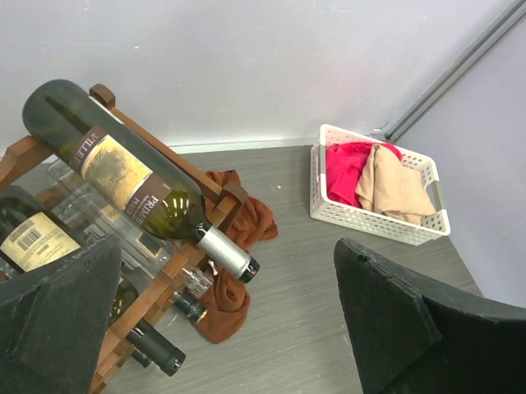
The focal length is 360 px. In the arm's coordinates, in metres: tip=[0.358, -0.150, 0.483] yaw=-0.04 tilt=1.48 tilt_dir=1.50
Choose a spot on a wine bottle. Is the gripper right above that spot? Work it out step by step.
Wine bottle: at (11, 221)
Going straight down, the gripper lands at: (155, 367)
Error right in the image ≈ -0.181 m
Error up in the image ≈ 0.132 m
Image right, in the arm's axes = (cos(yaw), sin(yaw)) = (cos(-0.04), sin(-0.04)) = (0.999, -0.040)
Image up, in the arm's axes = (-sin(yaw), cos(yaw)) = (0.040, 0.999)
Move = error right * image right + error up * image up = -0.181 * (0.999, -0.040) + 0.132 * (0.040, 0.999) = (-0.176, 0.139) m
New position = tip + move = (0.358, -0.150) + (-0.176, 0.139) = (0.182, -0.011) m
Distance to move = sqrt((-0.176)^2 + 0.139^2) = 0.224 m
Lined up (within 0.02 m)? 0.224 >= 0.02, so no
